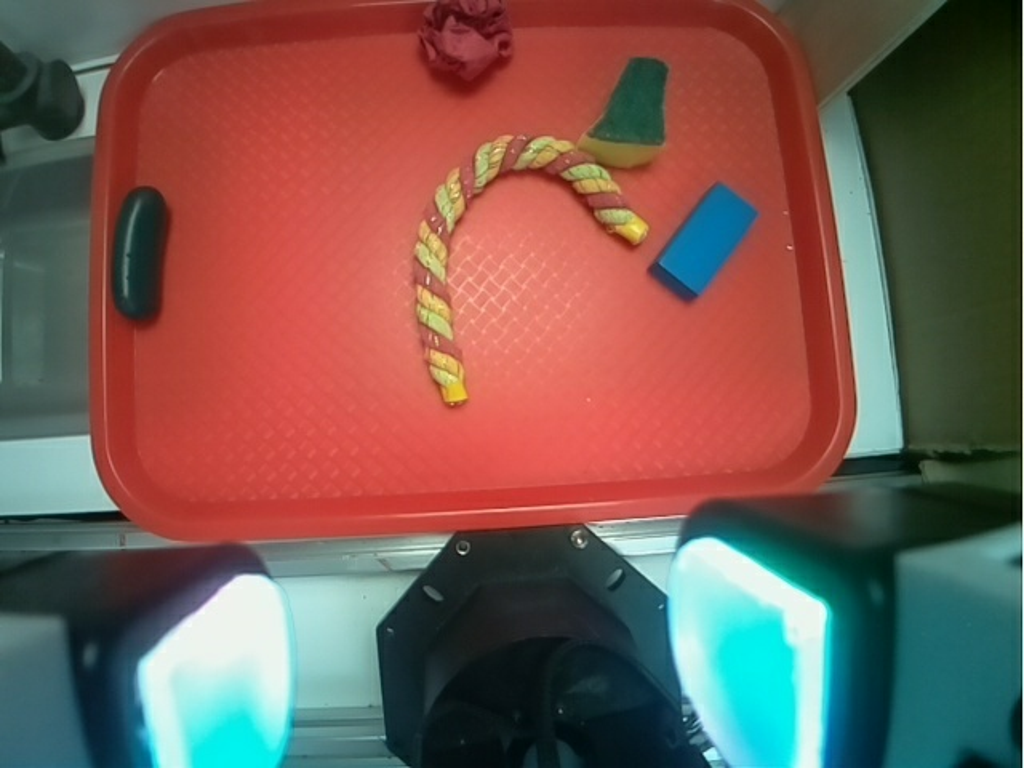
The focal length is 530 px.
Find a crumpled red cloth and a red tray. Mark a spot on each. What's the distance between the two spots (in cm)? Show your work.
Crumpled red cloth: pixel (464, 40), depth ≈ 26.8 cm
Red tray: pixel (480, 496), depth ≈ 27.9 cm
Offset across the image ≈ 23.9 cm
Depth offset = 27.9 − 26.8 = 1.1 cm
Distance = √(offset across the image² + depth offset²) = √(23.9² + 1.1²) = 23.9 cm
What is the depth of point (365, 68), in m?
0.297
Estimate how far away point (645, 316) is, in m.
0.291
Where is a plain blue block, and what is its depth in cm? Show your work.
Pixel: (704, 240)
Edges: (669, 289), (740, 196)
Apparent size = √((740 − 669)² + (289 − 196)²) = 117 px
Real size ≈ 6.5 cm
Depth = focal length × real size / apparent size = 530 × 6.5 / 117 = 29.4 cm
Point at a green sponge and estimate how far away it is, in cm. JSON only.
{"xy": [629, 114], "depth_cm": 27.1}
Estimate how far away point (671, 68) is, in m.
0.302
